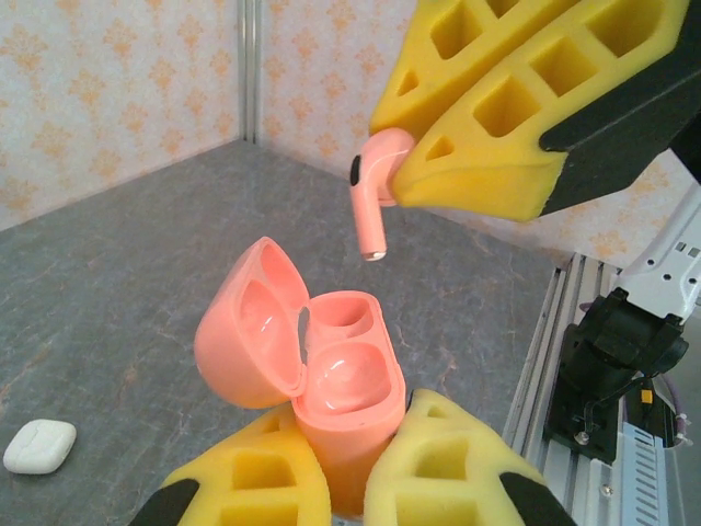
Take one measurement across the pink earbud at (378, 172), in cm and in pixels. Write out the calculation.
Physical size ≈ 2.9 cm
Opposite edges: (359, 244), (390, 129)
Apparent size = √((390 - 359)² + (244 - 129)²) = 119 px
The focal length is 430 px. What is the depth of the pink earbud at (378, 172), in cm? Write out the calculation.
Depth = focal length × physical size / apparent size = 430 × 2.9 / 119 = 10.5 cm
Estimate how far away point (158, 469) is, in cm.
37.6
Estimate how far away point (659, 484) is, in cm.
43.0
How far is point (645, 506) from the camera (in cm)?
41.0
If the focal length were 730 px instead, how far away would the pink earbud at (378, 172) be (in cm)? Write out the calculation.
Depth = focal length × physical size / apparent size = 730 × 2.9 / 119 = 17.8 cm
